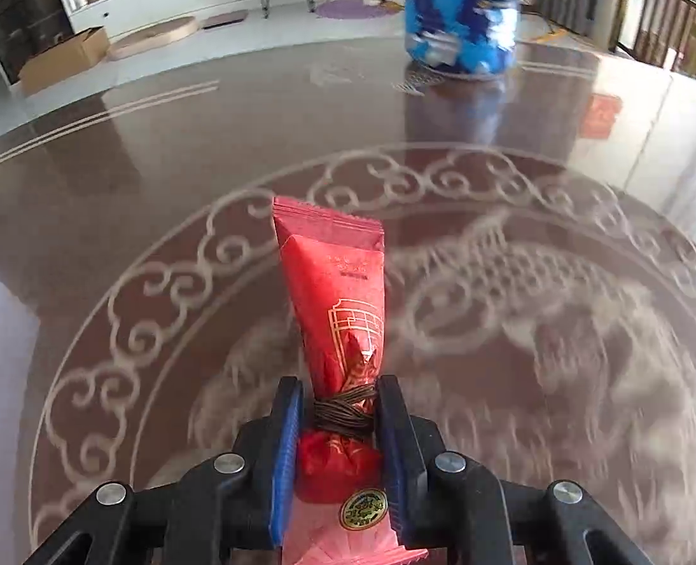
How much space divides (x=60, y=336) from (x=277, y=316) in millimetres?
121

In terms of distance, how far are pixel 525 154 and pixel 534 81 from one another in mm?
129

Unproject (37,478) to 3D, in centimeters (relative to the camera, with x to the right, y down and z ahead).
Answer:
(-14.1, 9.0, 12.0)

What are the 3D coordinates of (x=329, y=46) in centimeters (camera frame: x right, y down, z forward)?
(-1.6, -23.3, 33.7)

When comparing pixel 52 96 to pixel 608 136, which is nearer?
pixel 608 136

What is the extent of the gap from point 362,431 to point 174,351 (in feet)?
0.312

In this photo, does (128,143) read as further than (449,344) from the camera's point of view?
Yes

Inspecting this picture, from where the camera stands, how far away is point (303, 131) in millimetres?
246

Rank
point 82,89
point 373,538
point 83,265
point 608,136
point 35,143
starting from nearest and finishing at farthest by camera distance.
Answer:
1. point 373,538
2. point 83,265
3. point 608,136
4. point 35,143
5. point 82,89

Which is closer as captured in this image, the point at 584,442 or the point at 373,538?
the point at 373,538

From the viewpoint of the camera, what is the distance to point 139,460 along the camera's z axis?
0.425 ft

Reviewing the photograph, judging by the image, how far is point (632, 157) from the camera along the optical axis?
22.9 cm

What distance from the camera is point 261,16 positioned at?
79.85 inches

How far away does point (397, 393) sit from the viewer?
0.108 m

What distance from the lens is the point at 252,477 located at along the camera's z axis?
0.243ft

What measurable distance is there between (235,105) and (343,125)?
97mm

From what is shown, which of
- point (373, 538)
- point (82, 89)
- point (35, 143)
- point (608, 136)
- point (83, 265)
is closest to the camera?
point (373, 538)

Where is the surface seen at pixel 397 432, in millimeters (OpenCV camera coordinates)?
(12, 36, 89)

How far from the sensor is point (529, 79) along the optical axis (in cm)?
29.2

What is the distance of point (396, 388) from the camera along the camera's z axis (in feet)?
0.364

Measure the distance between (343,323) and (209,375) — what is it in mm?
69

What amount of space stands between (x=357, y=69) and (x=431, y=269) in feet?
0.714

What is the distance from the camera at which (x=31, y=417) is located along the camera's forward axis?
5.41 inches
